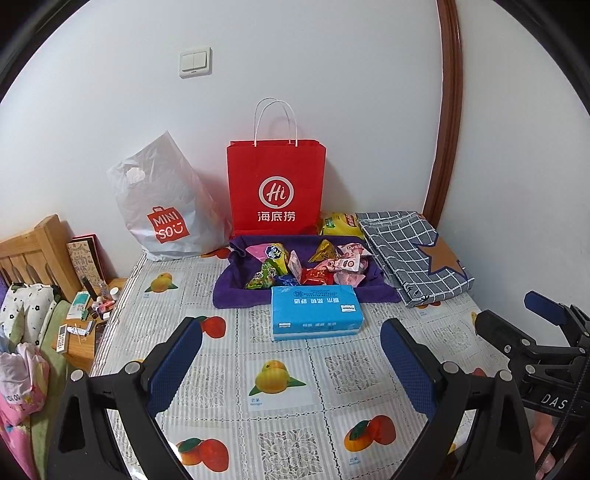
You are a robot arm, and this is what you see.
| larger camera distance the yellow packet at (338,223) or the blue tissue pack at (315,311) | The yellow packet |
| the folded checked cloth at (413,254) depth estimate | 56.8 centimetres |
| the purple tray at (229,291) distance from the red bag at (276,188) | 26.5 centimetres |
| lens-to-snacks at (317,277) distance | 48.3 centimetres |
| farther target (the white bag at (162,206), the spot at (414,411)) | The white bag at (162,206) |
| the spot at (311,210) depth estimate | 56.5 centimetres |
